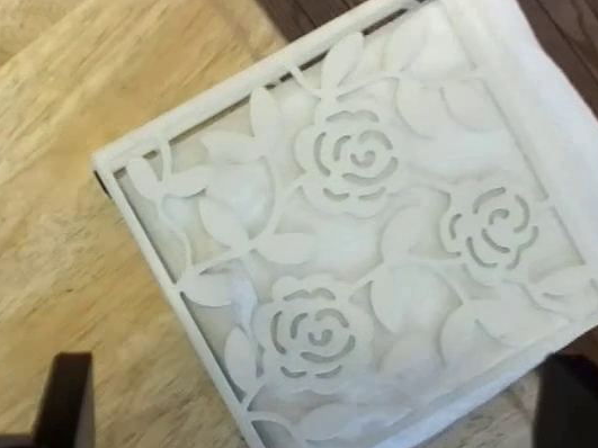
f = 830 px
Input: Say how much deeper point x=210, y=229 sits than point x=82, y=418. (Unit: centimeters) Reply in plain English.
Output: 19.5 cm more distance.
Input: How far are the paper towel holder @ x=360, y=253 and point x=474, y=197 from each other? (Unit: centimeters) Reply in plain English.
Output: Just about 5.1 cm.
Input: Give me the range from the camera to point x=552, y=8. (Unit: centimeters) Reply in plain English.
Output: Roughly 140.4 cm.
Input: i need the depth for the paper towel holder @ x=360, y=253
(Unit: centimeters) Reply in plain English.
Output: I'd estimate 33.8 cm.
Input: Estimate the camera's range to point x=574, y=250. (Unit: centimeters) Reply in plain English.
Output: I'd estimate 35.6 cm.
Input: Distance of point x=45, y=305 from the lens? (Unit: centimeters) Reply in plain English.
Output: It's 35.3 cm away.
Input: Give me the direct distance from point x=201, y=340 to point x=574, y=250. (Unit: centimeters) Reply in plain English.
Output: I get 15.6 cm.
Input: Point x=201, y=340: less than 20 cm from camera?
Output: No.
